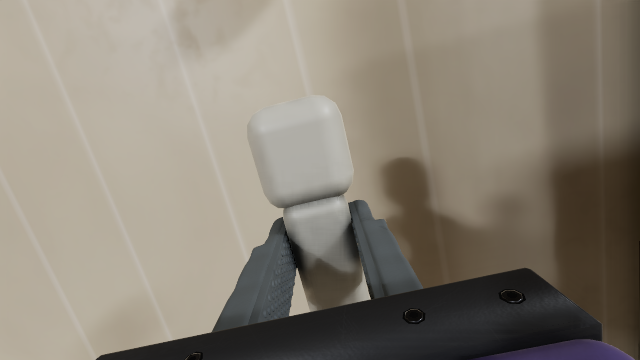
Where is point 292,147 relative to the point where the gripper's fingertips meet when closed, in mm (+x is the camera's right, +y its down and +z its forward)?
(-15, -45, -45)

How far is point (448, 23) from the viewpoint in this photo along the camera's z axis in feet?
1.06

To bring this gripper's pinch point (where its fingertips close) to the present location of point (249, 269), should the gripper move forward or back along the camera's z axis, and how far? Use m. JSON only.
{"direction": "back", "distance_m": 0.059}

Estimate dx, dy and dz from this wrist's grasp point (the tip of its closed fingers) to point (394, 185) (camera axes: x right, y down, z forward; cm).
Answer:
(9.2, -2.2, 18.3)

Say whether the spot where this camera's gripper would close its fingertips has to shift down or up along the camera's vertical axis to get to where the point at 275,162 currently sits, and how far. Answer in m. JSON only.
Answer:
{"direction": "up", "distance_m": 0.038}

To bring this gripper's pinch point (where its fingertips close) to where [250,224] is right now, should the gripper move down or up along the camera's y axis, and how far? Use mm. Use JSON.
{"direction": "down", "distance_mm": 29}

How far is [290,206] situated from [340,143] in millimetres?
41

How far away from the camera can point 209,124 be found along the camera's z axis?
1.150 ft

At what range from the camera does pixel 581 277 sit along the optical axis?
395 millimetres

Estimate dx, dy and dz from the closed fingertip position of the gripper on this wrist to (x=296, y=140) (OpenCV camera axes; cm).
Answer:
(-1.3, -4.8, -4.6)

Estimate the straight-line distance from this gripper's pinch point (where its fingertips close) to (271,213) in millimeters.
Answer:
204

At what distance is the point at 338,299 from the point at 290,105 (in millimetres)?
106

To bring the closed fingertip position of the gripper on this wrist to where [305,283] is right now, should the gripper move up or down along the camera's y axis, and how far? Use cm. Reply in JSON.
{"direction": "down", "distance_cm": 2.7}

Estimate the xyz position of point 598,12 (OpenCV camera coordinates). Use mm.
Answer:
(306, -184, 319)

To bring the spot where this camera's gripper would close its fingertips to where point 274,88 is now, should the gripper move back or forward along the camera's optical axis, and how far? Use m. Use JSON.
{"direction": "forward", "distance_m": 0.157}

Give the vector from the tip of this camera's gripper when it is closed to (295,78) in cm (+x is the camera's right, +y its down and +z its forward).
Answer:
(-3.1, -14.7, 15.4)

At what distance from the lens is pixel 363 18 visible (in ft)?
1.06

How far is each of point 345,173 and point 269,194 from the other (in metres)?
0.04

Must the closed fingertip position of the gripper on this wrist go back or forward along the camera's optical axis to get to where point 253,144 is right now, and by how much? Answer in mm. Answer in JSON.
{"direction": "back", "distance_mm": 42}

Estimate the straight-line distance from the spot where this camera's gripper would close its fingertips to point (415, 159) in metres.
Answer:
0.22
